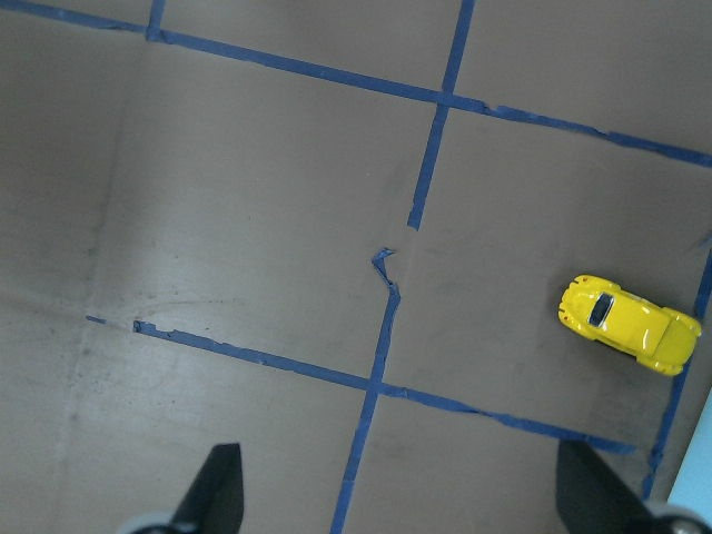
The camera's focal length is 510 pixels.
**Question:** How far to the side of the end effector does the yellow car lie? I need it in mm.
**Answer:** right: 168 mm

**Question:** how much further forward from fingertips to the yellow car
I need it in mm.
**Answer:** about 223 mm

